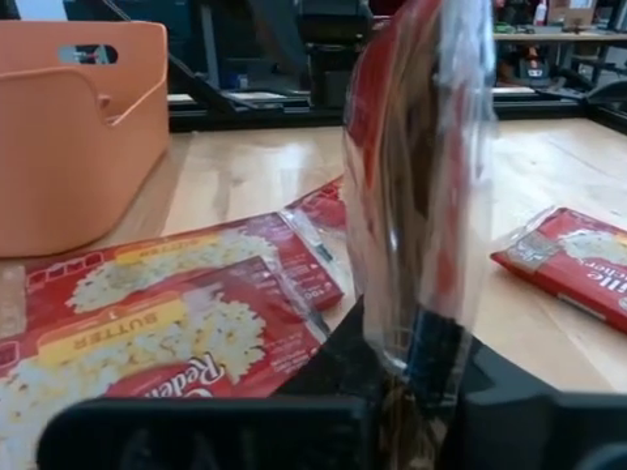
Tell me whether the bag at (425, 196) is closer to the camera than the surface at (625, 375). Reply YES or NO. YES
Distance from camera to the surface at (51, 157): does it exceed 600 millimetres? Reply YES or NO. NO
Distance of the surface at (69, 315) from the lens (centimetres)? The surface at (69, 315) sits about 22.2 centimetres away.
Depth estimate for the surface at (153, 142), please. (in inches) It's roughly 15.8 inches from the lens.
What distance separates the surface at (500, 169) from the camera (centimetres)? I'd estimate 41.6 centimetres.
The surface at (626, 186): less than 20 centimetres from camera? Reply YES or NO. NO
